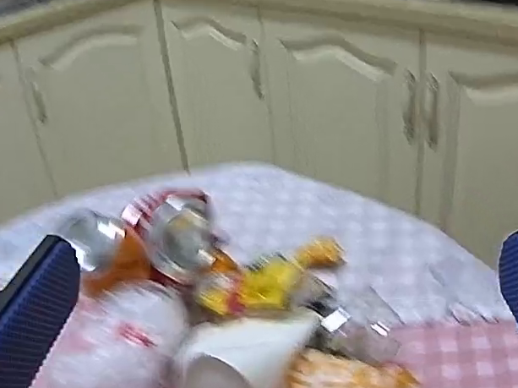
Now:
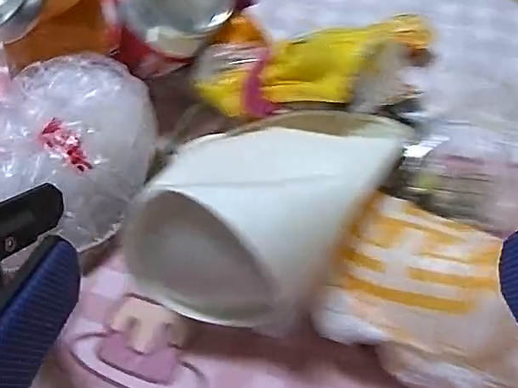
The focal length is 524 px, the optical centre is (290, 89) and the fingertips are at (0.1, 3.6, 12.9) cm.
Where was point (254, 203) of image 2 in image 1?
[242, 356]
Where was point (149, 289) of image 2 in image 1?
out of view
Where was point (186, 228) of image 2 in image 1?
[209, 373]
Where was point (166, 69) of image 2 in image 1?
[180, 289]
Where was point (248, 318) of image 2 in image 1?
out of view
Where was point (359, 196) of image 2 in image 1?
[296, 350]
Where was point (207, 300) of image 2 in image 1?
out of view
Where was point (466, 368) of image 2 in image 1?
out of view
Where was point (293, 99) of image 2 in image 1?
[254, 303]
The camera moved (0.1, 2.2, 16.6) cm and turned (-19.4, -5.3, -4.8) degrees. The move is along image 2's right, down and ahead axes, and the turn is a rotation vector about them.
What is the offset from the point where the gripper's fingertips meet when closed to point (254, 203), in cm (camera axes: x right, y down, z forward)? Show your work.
Match in image 1: (242, 356)
Lens distortion: too large to triangulate
Depth ≈ 13.9 cm
Right of the camera = (x - centre x) · depth / focal length = (254 - 290) · 13.9 / 524 = -1.0 cm
Down from the camera = (y - centre y) · depth / focal length = (203 - 89) · 13.9 / 524 = 3.0 cm
Offset = (right, down, depth) - fingertips = (-1.0, 3.0, 13.9) - (0.1, 3.6, 12.9) = (-1.1, -0.6, 1.0) cm
Would closing now pinch that exact spot? maybe
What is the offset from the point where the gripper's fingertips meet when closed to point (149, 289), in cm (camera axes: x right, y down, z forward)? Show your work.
Match in image 1: out of view, so can't triangulate
Depth ≈ 15.2 cm
Right of the camera ≈ -4.4 cm
Down from the camera ≈ 6.3 cm
Offset = (right, down, depth) - fingertips = (-4.4, 6.3, 15.2) - (0.1, 3.6, 12.9) = (-4.5, 2.7, 2.3) cm
Would closing now pinch that exact spot? no
